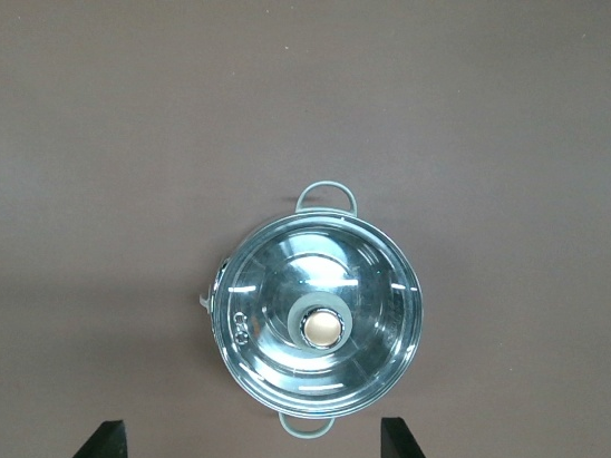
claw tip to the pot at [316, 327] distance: 28.8 cm
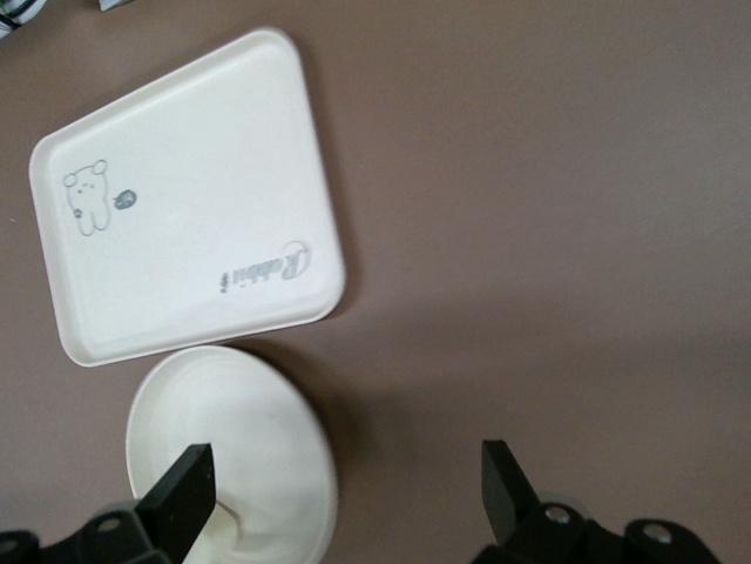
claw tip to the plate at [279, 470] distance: 20.6 cm
